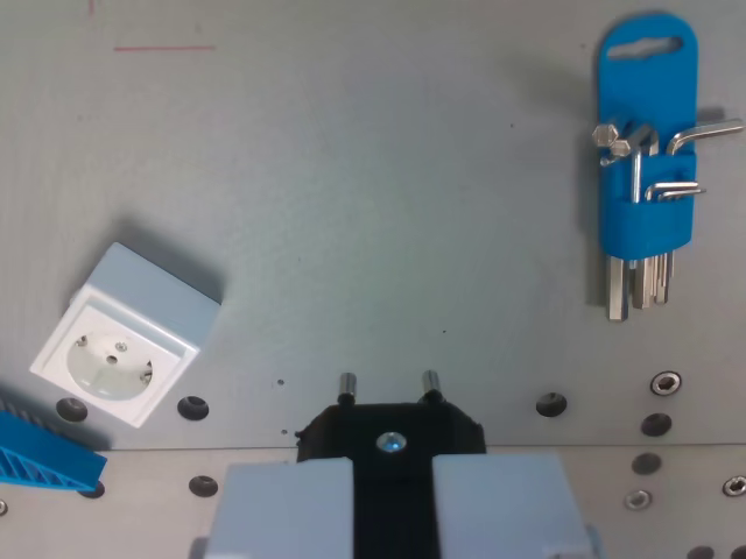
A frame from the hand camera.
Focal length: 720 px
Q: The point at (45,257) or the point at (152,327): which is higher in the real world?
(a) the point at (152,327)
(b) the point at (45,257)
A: a
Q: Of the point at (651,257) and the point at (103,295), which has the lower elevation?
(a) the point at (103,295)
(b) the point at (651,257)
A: b
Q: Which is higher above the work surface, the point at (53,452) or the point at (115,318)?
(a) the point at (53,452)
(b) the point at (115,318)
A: b
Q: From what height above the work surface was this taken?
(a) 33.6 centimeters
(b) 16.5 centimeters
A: a
